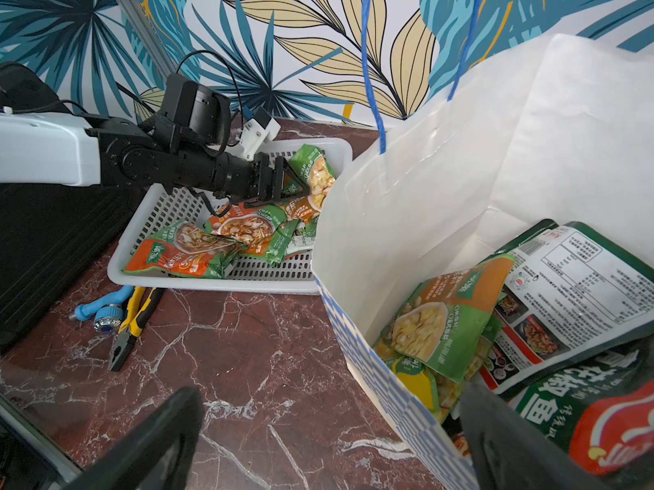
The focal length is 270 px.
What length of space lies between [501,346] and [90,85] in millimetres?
915

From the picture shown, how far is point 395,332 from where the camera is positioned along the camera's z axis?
0.35 m

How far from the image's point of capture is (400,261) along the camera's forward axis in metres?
0.32

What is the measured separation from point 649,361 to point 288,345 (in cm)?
36.1

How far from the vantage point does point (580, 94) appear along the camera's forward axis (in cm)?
22.8

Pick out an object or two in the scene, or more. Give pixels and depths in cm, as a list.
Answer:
- grey basket (219,283): 35.9 cm

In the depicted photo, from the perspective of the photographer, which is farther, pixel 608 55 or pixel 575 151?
pixel 575 151

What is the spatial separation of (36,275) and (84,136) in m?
0.38

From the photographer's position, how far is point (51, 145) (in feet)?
0.83

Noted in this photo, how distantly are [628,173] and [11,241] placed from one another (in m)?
0.79

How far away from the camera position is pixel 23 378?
45.6cm

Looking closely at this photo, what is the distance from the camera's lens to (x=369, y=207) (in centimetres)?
22.5

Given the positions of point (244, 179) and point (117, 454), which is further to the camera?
point (244, 179)

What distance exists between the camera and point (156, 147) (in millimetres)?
317

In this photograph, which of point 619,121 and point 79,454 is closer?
point 619,121

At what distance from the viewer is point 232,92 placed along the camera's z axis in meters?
0.75

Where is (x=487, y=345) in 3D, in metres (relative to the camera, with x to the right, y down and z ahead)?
(0.160, 0.094, 0.276)

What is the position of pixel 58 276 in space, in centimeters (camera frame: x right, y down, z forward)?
(-49.4, 5.4, 51.2)
